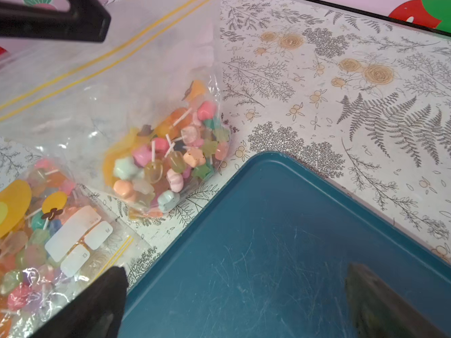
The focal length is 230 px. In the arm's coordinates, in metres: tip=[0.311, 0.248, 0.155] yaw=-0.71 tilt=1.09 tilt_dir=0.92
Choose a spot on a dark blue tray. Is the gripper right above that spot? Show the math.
Dark blue tray: at (242, 292)
Going straight down, the gripper lands at: (254, 304)
Gap right in the image ≈ -0.011 m
Gap up in the image ≈ 0.009 m
Image right, in the arm's axes = (cos(yaw), sin(yaw)) = (cos(-0.71), sin(-0.71)) = (0.758, -0.652)
Image up, in the arm's axes = (-sin(yaw), cos(yaw)) = (0.652, 0.758)
Move = gap right × image right + gap up × image up = -0.011 × (0.758, -0.652) + 0.009 × (0.652, 0.758) = (-0.002, 0.014) m
Target = tip + move = (0.311, 0.248) + (-0.002, 0.014) = (0.309, 0.262) m
Distance to move = √((-0.002)² + 0.014²) = 0.014 m
Lined up (within 0.02 m)? 0.014 < 0.02, so yes
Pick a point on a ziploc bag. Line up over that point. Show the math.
Ziploc bag: at (41, 240)
Going straight down, the gripper lands at: (254, 304)
Gap right in the image ≈ -0.235 m
Gap up in the image ≈ 0.057 m
Image right, in the arm's axes = (cos(yaw), sin(yaw)) = (cos(-0.71), sin(-0.71)) = (0.758, -0.652)
Image up, in the arm's axes = (-sin(yaw), cos(yaw)) = (0.652, 0.758)
Move = gap right × image right + gap up × image up = -0.235 × (0.758, -0.652) + 0.057 × (0.652, 0.758) = (-0.141, 0.196) m
Target = tip + move = (0.311, 0.248) + (-0.141, 0.196) = (0.170, 0.444) m
Distance to move = √((-0.141)² + 0.196²) = 0.241 m
Lined up before moving (within 0.02 m)? 0.241 ≥ 0.02, so no
